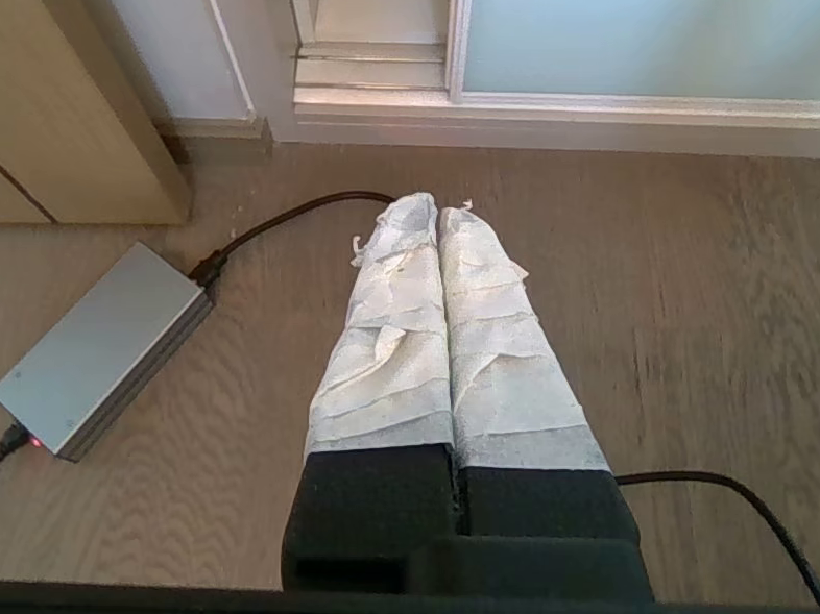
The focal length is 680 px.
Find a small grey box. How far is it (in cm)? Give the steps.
Position in the image: (94, 361)
Opposite edges: (28, 431), (180, 274)
Apparent span = √((180 − 28)² + (431 − 274)²) = 219 px
True span ≈ 20.7 cm
Distance from the camera = focal length × true span / apparent span = 680 × 20.7 / 219 = 64.3 cm
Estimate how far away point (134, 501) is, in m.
0.676
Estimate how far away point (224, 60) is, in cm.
68.9
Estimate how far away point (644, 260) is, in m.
0.769
